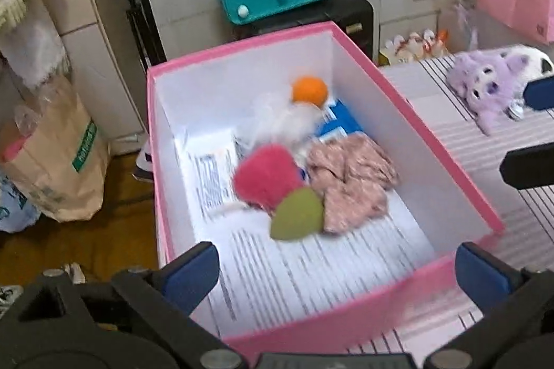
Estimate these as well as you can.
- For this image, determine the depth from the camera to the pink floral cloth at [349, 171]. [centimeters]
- 34.7cm.
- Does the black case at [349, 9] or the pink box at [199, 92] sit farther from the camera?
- The black case.
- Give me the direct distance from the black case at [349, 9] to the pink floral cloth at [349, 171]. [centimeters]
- 72.1cm.
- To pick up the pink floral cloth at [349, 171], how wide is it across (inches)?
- 3.1in.
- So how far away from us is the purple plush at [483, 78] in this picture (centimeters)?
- 44.5cm.
